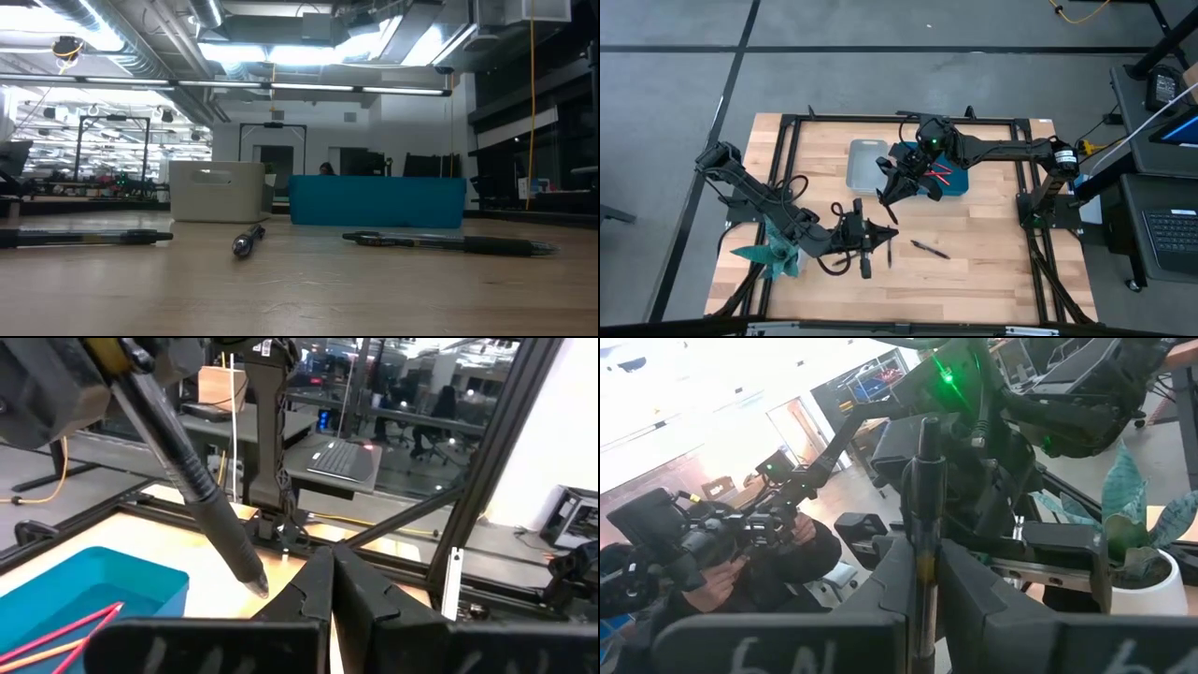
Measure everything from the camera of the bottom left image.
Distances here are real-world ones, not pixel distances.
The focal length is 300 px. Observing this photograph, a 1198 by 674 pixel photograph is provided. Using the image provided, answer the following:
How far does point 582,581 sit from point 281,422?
2.031 feet

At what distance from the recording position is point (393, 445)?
135.73 inches

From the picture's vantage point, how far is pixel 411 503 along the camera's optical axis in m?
3.185

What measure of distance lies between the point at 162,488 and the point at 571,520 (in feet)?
10.577

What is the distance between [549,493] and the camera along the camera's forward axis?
2730mm

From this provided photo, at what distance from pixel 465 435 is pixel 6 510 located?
4.153 metres

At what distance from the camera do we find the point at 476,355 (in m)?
3.006

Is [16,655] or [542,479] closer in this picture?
[16,655]

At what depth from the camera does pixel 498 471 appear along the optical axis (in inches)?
19.70

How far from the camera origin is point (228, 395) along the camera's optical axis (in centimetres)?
117.2

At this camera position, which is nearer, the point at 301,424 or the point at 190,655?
the point at 190,655

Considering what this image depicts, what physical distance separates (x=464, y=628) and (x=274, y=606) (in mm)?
37

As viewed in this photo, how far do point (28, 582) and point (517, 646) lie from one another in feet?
1.758

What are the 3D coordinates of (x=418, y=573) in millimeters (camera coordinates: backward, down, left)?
(-646, 139, -251)

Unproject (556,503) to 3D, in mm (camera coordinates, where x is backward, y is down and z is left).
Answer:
(-2740, -57, -2333)

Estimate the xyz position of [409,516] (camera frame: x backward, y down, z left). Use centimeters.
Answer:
(-55.9, 1.4, -20.0)

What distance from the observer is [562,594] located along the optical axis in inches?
22.71

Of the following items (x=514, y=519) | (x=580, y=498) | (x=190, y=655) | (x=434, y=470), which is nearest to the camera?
(x=190, y=655)

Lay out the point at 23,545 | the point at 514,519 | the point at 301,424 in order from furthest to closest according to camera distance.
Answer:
the point at 514,519 → the point at 301,424 → the point at 23,545

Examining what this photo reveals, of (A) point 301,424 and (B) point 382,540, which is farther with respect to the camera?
(A) point 301,424

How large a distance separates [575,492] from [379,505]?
1679 mm

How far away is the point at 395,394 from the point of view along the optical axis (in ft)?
10.675

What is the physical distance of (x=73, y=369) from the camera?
6.2 centimetres
